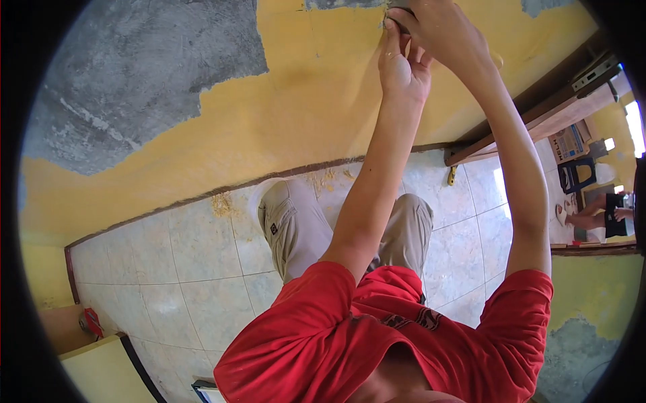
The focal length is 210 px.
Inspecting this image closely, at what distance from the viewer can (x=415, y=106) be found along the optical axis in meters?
0.234

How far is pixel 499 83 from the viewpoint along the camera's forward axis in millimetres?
145

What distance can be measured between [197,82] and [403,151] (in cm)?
33.0

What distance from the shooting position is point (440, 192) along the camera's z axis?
926 mm

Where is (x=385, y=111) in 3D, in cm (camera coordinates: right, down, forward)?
(6.8, -12.2, 25.2)

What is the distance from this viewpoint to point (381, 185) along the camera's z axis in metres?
0.293

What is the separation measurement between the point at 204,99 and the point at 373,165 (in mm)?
306

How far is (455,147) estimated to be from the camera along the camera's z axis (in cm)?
93.6

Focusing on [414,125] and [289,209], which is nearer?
[414,125]

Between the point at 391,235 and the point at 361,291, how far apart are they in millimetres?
226

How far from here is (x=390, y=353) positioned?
0.189 metres

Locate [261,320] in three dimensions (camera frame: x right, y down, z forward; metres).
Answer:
(-0.087, 0.140, 0.207)

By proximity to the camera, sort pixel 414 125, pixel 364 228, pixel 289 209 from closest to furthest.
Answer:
pixel 414 125, pixel 364 228, pixel 289 209

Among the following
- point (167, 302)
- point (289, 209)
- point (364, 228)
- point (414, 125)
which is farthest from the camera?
point (167, 302)

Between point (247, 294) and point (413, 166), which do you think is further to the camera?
point (413, 166)

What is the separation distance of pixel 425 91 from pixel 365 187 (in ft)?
0.539

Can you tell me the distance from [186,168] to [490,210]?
1.420 metres

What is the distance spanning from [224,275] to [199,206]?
0.350 meters

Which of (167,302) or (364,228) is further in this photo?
(167,302)

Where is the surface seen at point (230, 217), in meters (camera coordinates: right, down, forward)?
(-0.463, 0.064, 0.839)

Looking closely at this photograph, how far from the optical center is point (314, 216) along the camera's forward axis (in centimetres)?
48.8

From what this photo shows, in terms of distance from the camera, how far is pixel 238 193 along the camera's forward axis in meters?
0.873

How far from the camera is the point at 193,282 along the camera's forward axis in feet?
2.586
